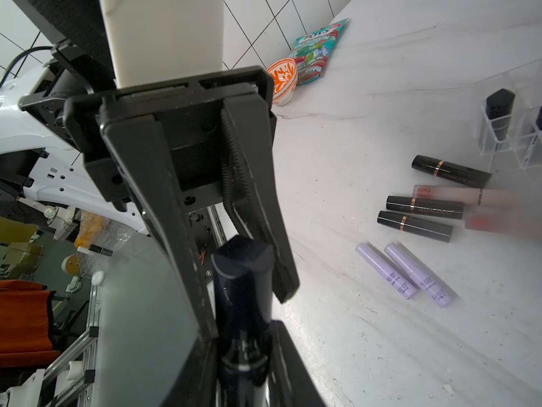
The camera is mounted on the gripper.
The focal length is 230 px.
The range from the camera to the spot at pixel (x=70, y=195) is 0.316 meters.
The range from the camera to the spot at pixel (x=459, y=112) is 0.363 meters.
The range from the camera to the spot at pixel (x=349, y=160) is 0.424 meters.
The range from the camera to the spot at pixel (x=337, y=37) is 0.569 meters.
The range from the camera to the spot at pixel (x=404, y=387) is 0.274 meters.
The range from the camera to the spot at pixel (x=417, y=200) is 0.327 meters.
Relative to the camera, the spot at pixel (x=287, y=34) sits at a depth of 0.634 meters.
